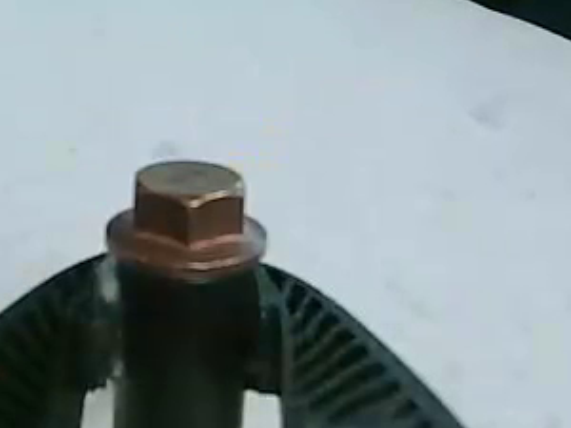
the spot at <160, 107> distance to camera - 0.334 m
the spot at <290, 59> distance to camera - 0.373 m
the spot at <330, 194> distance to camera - 0.315 m
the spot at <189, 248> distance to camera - 0.117 m
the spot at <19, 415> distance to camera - 0.096 m
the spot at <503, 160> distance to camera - 0.348 m
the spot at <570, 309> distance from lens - 0.296 m
